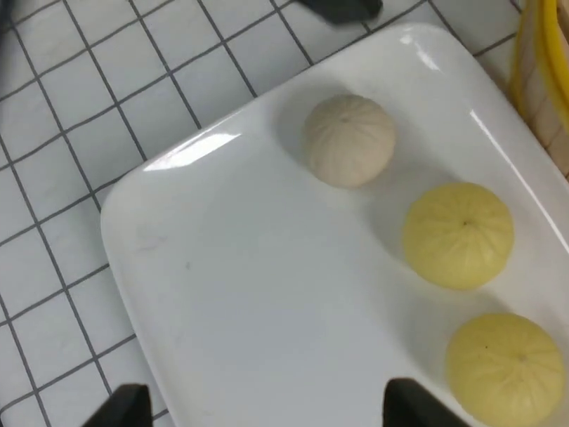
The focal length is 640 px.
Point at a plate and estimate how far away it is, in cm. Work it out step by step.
Pixel: (267, 315)
Opposite edges: (168, 407), (566, 181)
Apparent size = sqrt((566 - 168)^2 + (407 - 181)^2) = 458 px
Real size ≈ 24.6 cm
Distance = focal length * real size / apparent size = 640 * 24.6 / 458 = 34.4 cm
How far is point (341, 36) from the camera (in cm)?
41.4
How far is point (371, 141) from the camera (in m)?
0.345
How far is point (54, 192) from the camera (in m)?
0.427
